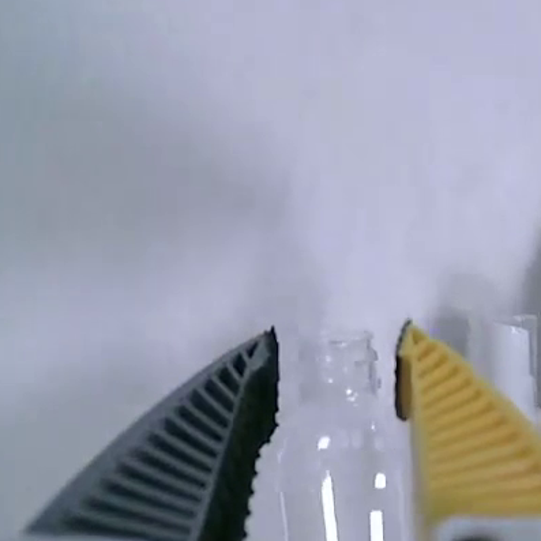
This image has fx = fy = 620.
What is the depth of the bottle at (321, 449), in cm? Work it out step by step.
Physical size ≈ 3.0 cm
Edge pixels: (279, 453), (391, 443)
Apparent size = √((391 - 279)² + (453 - 443)²) = 112 px
Distance = focal length × physical size / apparent size = 620 × 3.0 / 112 = 16.6 cm
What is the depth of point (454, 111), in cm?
15.1
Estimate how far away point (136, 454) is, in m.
0.09
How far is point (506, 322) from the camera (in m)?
0.16
